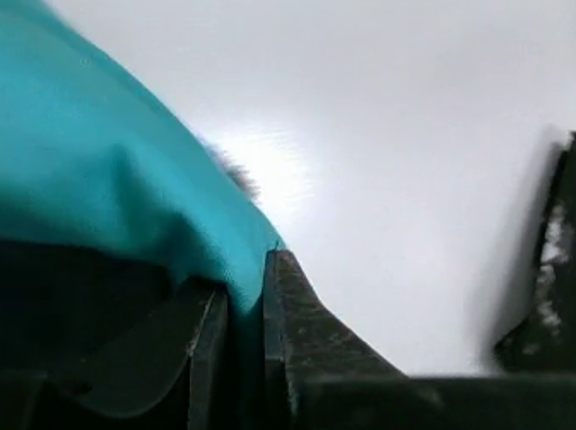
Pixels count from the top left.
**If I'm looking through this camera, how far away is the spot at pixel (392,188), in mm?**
~540 millimetres.

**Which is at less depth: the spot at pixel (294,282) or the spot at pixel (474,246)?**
The spot at pixel (294,282).

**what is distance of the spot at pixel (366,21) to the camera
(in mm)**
~559 millimetres.

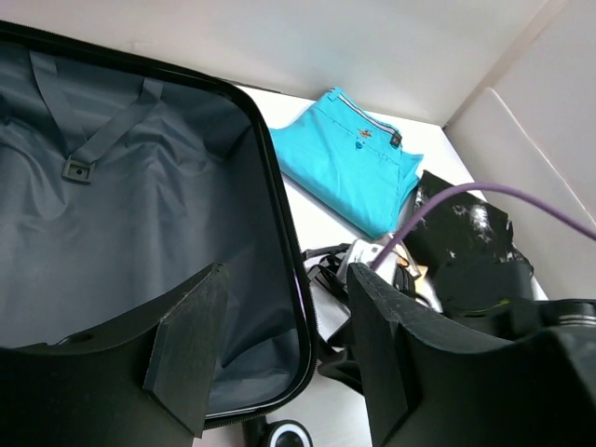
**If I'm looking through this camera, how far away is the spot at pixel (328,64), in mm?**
~725 millimetres.

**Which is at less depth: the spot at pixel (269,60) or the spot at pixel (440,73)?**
The spot at pixel (269,60).

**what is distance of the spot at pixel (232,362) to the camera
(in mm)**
~375 millimetres.

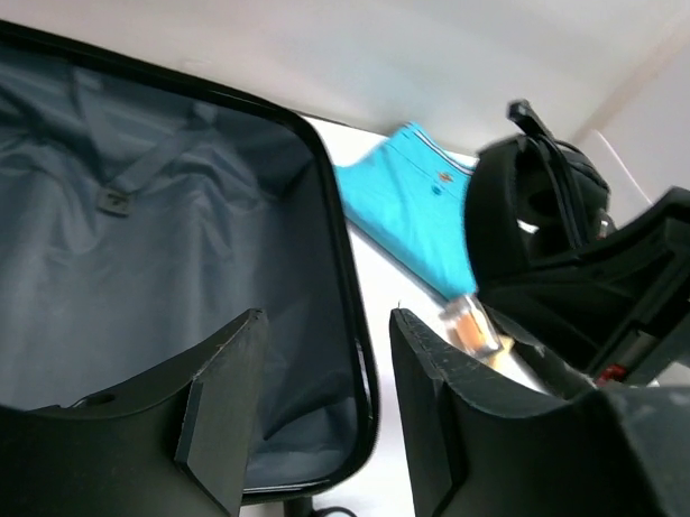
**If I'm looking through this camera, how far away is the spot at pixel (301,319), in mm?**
~442 millimetres.

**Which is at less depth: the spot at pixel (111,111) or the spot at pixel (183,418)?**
The spot at pixel (183,418).

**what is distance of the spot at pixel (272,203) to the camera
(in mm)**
~550 millimetres.

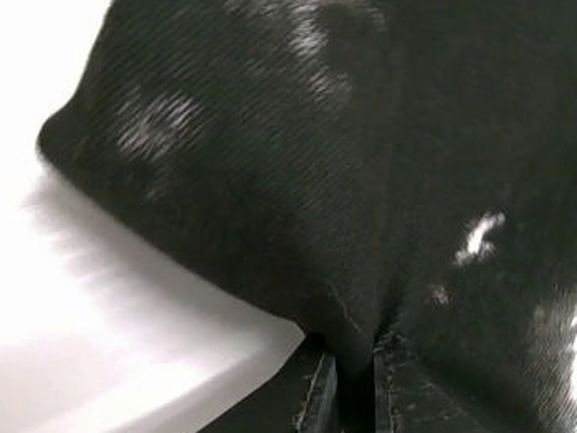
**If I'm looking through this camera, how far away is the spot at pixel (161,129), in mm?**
~123 millimetres.

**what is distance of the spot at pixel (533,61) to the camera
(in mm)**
~149 millimetres.

